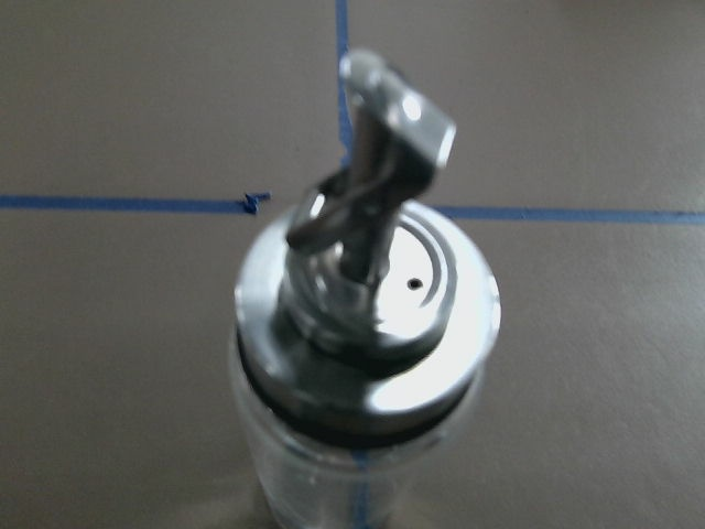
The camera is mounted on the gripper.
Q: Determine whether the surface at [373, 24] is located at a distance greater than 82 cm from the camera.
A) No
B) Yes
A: A
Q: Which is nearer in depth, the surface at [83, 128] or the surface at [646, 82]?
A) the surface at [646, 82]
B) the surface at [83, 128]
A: B
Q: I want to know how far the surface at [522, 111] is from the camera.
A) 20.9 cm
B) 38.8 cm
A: B
